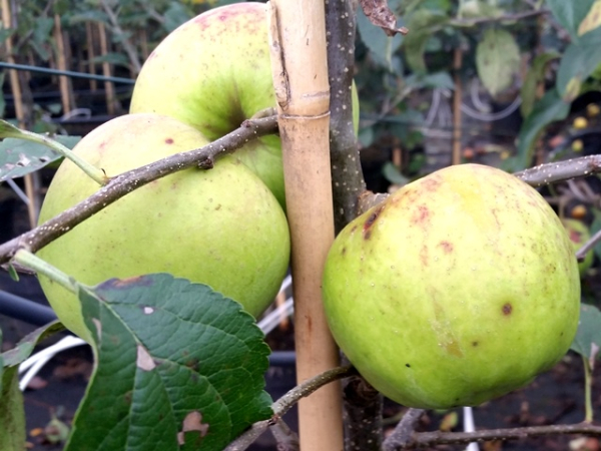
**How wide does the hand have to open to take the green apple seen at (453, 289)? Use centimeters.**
8.2 centimetres

